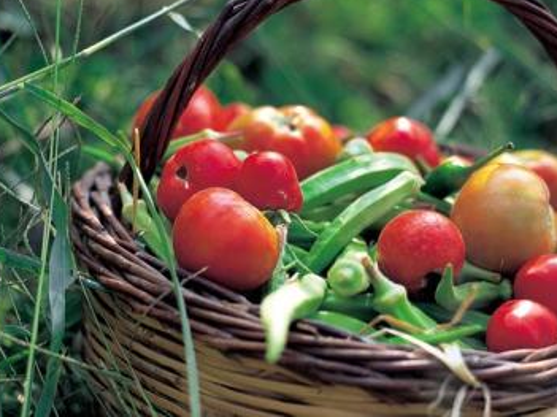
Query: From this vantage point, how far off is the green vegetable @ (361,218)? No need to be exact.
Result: 98 cm
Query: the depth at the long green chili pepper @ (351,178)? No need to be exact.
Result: 103 cm
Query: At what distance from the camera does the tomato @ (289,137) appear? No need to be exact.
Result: 107 cm
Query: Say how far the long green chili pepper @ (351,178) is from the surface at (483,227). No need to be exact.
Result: 10 cm
